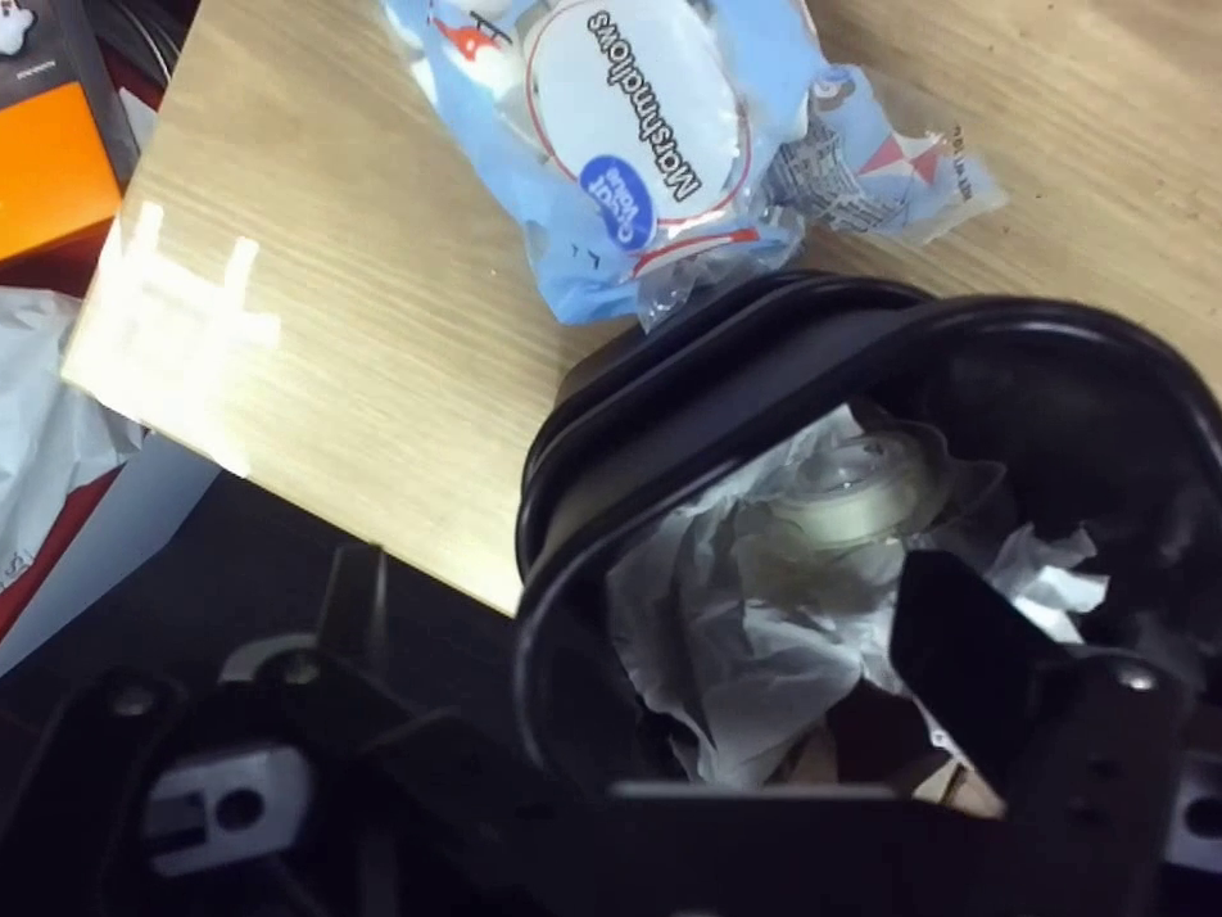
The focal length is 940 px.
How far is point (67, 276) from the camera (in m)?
0.62
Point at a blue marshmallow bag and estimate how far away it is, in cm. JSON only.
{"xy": [661, 126], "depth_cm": 34.4}
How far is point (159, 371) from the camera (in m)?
0.48
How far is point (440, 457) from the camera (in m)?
0.47
